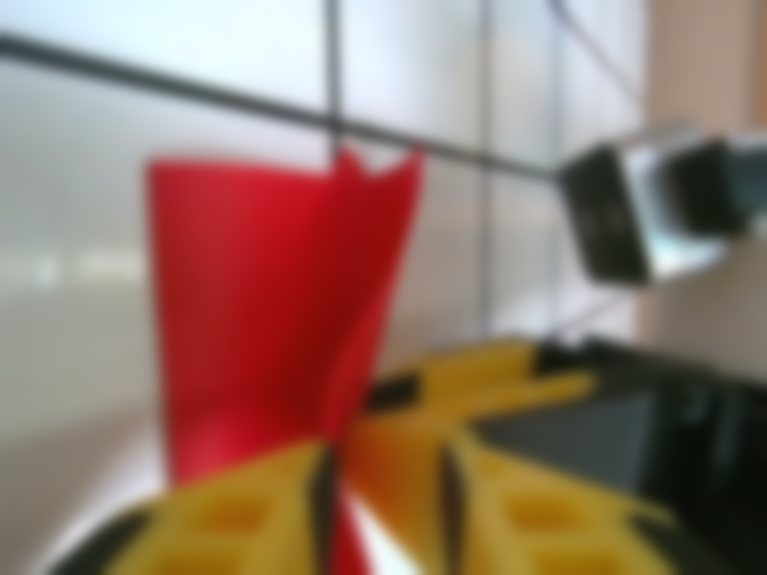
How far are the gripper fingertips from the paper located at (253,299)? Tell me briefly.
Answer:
approx 5.2cm
